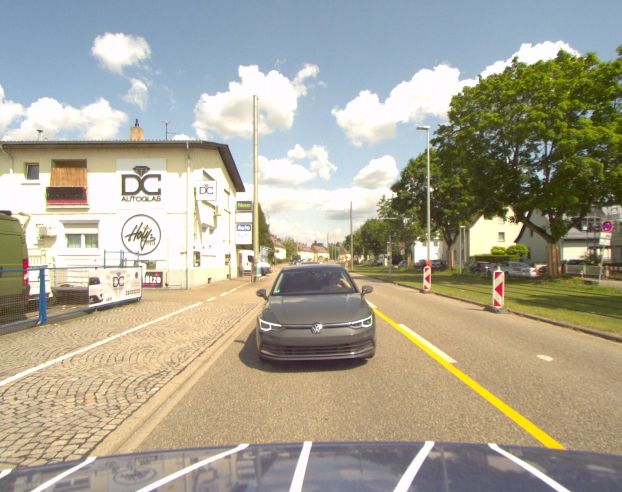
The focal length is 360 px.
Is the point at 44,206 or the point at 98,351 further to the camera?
the point at 44,206

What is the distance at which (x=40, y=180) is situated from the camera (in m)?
17.9

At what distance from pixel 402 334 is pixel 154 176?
1521 centimetres

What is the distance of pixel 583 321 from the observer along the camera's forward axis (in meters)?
9.42

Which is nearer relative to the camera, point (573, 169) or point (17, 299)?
point (17, 299)

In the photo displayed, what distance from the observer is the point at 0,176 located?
17928 mm

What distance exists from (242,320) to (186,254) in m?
9.06

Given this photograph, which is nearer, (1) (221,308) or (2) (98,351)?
(2) (98,351)

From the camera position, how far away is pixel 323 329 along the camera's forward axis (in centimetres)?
480

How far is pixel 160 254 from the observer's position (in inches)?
701

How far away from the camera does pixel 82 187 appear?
58.2 ft

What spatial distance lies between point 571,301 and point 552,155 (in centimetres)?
1257

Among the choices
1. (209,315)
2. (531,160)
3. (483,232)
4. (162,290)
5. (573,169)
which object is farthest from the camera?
(483,232)

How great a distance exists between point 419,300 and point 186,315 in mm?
8695

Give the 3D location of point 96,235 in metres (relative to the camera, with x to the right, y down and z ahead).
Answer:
(-10.83, -0.47, 18.12)

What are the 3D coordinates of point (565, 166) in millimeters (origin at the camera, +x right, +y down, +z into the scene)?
(13598, -4205, 19609)

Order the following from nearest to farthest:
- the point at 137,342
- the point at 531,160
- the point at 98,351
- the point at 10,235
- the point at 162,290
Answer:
the point at 98,351 < the point at 137,342 < the point at 10,235 < the point at 162,290 < the point at 531,160

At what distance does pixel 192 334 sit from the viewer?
780 centimetres

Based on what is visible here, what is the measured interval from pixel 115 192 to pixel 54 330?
11.5 m

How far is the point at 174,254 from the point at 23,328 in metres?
10.5

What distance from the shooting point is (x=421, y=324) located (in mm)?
8758

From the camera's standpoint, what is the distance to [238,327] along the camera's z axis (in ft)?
29.1

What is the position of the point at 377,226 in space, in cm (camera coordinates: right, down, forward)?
(1323, -371, 7298)
